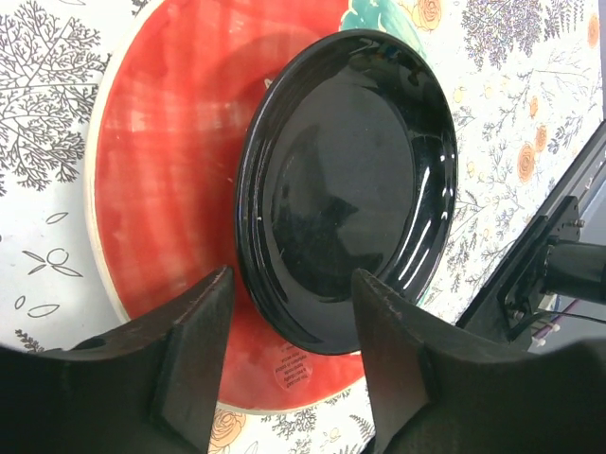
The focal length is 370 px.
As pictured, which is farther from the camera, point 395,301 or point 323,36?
point 323,36

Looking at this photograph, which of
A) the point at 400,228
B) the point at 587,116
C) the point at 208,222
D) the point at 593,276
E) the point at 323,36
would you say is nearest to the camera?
the point at 208,222

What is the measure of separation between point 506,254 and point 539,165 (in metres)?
0.10

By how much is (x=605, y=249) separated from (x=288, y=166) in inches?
15.51

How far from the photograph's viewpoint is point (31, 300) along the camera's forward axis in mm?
137

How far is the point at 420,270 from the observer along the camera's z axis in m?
0.21

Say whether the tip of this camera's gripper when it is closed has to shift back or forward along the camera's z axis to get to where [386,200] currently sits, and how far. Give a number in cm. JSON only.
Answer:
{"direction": "forward", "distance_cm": 4.9}

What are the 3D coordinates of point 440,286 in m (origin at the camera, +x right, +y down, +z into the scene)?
(0.119, 0.046, 0.303)

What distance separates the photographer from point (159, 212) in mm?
142

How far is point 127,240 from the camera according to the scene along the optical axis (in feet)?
0.43

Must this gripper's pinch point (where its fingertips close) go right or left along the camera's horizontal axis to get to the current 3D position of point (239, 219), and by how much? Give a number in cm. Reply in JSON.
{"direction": "left", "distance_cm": 1.9}

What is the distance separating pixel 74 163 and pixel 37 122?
18mm

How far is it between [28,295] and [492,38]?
14.33 inches

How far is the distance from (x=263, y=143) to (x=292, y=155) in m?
0.02

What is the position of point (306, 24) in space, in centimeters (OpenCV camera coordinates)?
(0.5, -9.7, 17.3)

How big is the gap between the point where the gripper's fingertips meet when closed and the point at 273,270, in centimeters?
0.9

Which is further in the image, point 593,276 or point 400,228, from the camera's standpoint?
point 593,276

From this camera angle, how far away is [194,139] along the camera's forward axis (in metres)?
0.15

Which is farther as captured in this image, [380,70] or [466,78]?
[466,78]

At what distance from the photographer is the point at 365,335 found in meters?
0.12

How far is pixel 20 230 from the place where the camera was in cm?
13.2

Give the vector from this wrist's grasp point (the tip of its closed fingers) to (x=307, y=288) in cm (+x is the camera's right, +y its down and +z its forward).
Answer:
(0.7, 0.9, 2.4)

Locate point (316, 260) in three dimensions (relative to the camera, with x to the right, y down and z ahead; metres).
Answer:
(0.010, 0.014, 0.175)

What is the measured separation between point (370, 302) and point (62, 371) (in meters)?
0.09

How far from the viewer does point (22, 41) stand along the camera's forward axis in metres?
0.13

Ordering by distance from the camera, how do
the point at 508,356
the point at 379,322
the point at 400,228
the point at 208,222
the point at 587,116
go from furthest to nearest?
the point at 587,116, the point at 400,228, the point at 208,222, the point at 379,322, the point at 508,356

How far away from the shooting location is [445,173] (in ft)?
0.69
